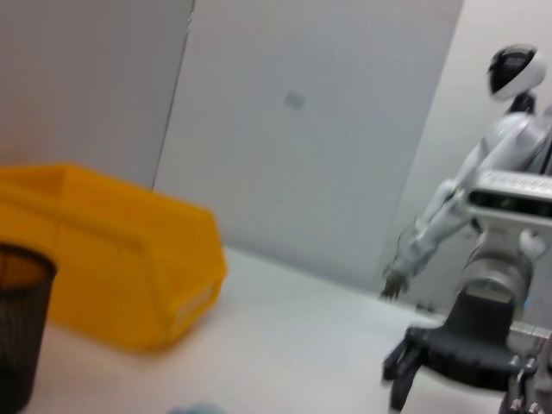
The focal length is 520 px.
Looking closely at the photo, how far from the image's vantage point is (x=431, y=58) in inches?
30.76

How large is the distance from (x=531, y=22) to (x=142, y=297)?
2280mm

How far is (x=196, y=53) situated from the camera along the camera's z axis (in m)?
0.855

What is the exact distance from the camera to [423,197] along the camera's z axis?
240.8 cm

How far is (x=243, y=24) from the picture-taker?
2.723 feet

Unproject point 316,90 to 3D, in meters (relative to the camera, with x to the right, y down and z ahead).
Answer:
(0.072, -0.186, 0.820)

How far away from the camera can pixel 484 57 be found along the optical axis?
7.408 ft

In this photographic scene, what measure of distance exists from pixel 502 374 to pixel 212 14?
0.672 metres

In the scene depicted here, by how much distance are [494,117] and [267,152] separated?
1768mm

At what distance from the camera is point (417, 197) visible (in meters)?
2.411

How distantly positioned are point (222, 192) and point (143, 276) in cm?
44.4

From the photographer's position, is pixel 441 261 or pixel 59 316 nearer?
pixel 59 316

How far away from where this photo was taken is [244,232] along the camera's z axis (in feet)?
2.891

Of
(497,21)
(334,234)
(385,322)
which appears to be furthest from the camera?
(497,21)

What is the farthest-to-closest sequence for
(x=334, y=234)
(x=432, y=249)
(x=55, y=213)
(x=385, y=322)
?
(x=432, y=249) → (x=334, y=234) → (x=385, y=322) → (x=55, y=213)

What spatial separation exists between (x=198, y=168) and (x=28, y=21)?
1.327 feet

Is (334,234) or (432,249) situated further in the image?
(432,249)

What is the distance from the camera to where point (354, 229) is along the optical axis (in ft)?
2.763

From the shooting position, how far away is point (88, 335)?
0.479 metres

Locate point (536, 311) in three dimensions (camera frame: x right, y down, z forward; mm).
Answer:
(930, 359, 1860)

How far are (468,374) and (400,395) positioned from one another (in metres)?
0.062

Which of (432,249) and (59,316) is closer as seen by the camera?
(59,316)

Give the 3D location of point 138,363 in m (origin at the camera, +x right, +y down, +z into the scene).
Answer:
(-0.115, 0.135, 0.463)
